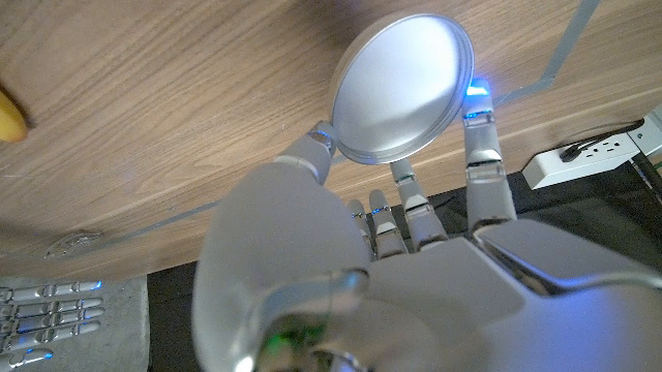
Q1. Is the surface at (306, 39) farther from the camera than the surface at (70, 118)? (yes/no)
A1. no

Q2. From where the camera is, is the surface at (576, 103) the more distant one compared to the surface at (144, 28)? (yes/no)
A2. yes

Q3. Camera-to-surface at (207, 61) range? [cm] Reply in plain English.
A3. It's 21.3 cm away.

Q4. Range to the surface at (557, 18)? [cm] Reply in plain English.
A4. About 22.6 cm.

